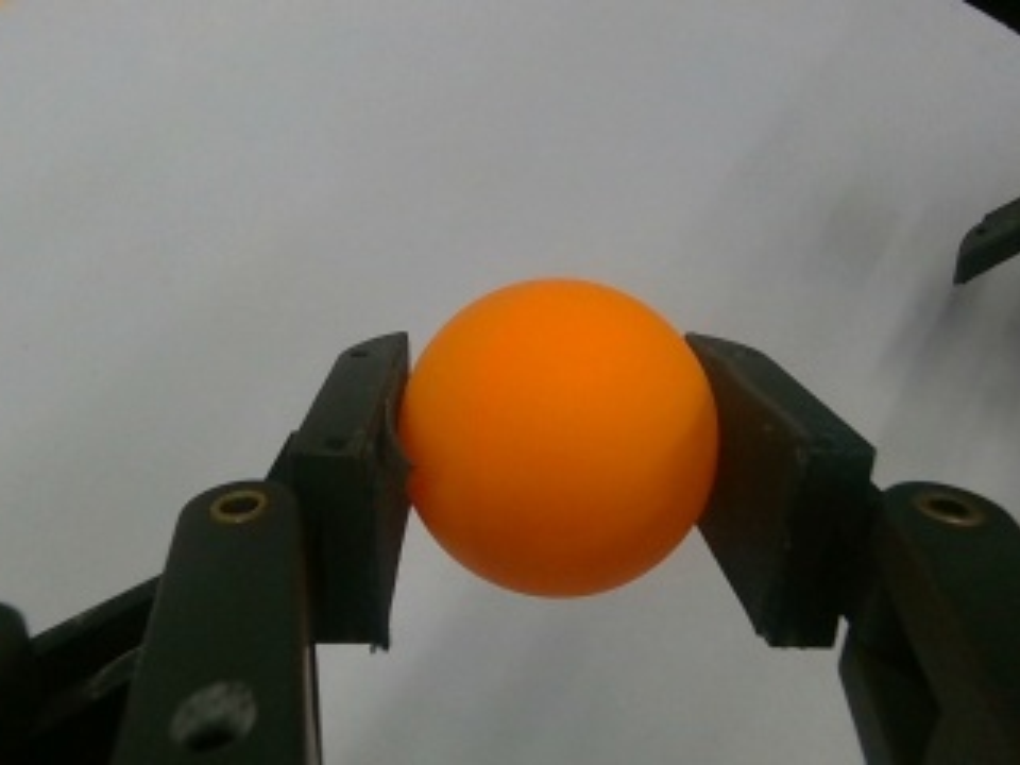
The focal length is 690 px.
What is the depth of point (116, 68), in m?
0.263
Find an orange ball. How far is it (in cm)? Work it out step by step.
Position in the image: (556, 412)
Opposite edges: (403, 438), (715, 438)
Apparent size = 715 - 403 = 312 px
True size ≈ 4.1 cm
Depth = focal length · true size / apparent size = 690 · 4.1 / 312 = 9.1 cm
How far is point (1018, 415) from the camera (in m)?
0.280
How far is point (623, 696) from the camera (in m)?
0.210
